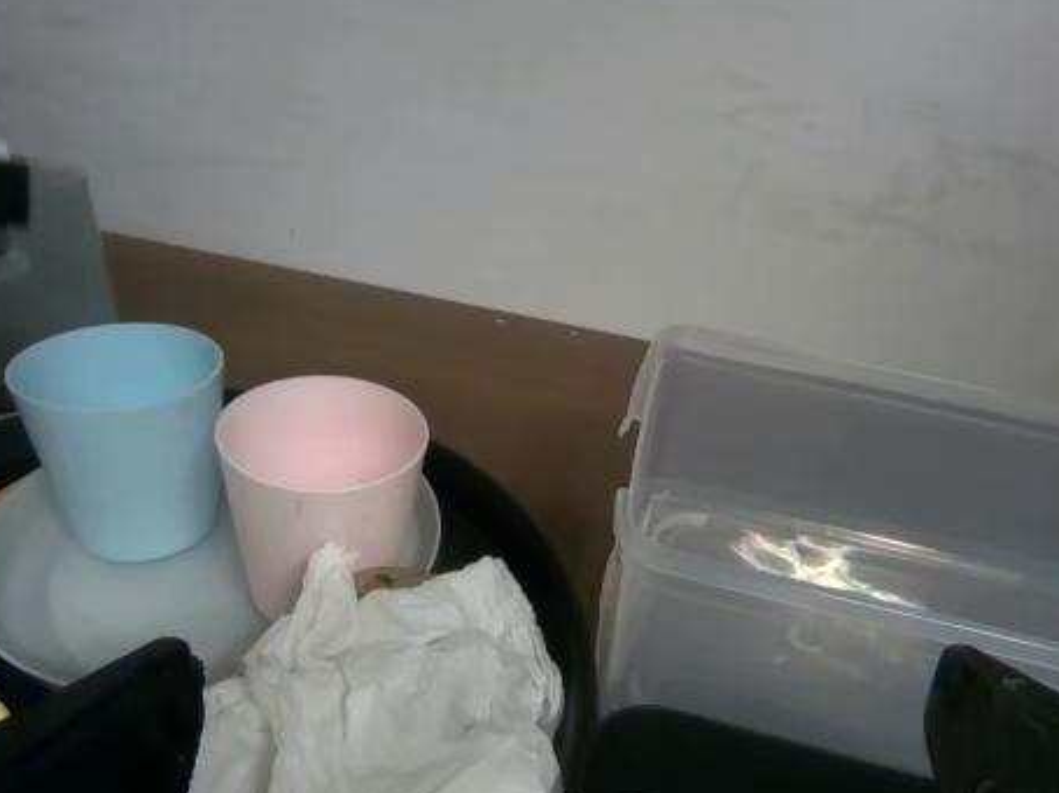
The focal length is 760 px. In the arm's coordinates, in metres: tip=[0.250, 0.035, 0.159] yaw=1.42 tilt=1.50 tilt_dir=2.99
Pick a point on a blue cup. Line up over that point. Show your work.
Blue cup: pixel (113, 383)
Going straight down, the gripper lands: below the picture
Offset right in the picture ~ -0.191 m
Offset up in the picture ~ 0.232 m
Picture right, in the arm's axes = (cos(yaw), sin(yaw)) = (cos(1.42), sin(1.42)) = (0.150, 0.989)
Picture up, in the arm's axes = (-sin(yaw), cos(yaw)) = (-0.989, 0.150)
Move = offset right * picture right + offset up * picture up = -0.191 * (0.150, 0.989) + 0.232 * (-0.989, 0.150) = (-0.258, -0.154) m
New position = tip + move = (0.250, 0.035) + (-0.258, -0.154) = (-0.008, -0.119) m
Length of the move = sqrt((-0.258)**2 + (-0.154)**2) = 0.300 m
Lined up already (within 0.02 m)? 0.300 >= 0.02, so no
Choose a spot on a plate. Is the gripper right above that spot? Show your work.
Plate: pixel (66, 607)
Going straight down, the gripper lands: below the picture
Offset right in the picture ~ -0.180 m
Offset up in the picture ~ 0.157 m
Picture right, in the arm's axes = (cos(yaw), sin(yaw)) = (cos(1.42), sin(1.42)) = (0.150, 0.989)
Picture up, in the arm's axes = (-sin(yaw), cos(yaw)) = (-0.989, 0.150)
Move = offset right * picture right + offset up * picture up = -0.180 * (0.150, 0.989) + 0.157 * (-0.989, 0.150) = (-0.182, -0.154) m
New position = tip + move = (0.250, 0.035) + (-0.182, -0.154) = (0.068, -0.119) m
Length of the move = sqrt((-0.182)**2 + (-0.154)**2) = 0.238 m
Lined up (within 0.02 m)? 0.238 >= 0.02, so no
